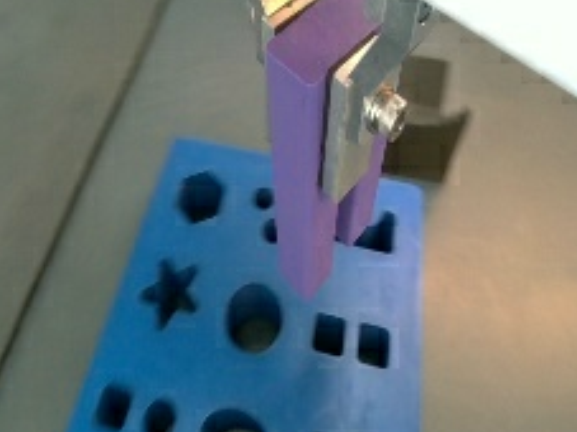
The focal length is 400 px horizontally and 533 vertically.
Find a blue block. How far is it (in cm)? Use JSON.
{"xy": [334, 400], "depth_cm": 27.1}
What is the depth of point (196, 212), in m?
0.374
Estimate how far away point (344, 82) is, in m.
0.110
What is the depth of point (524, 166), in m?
0.420
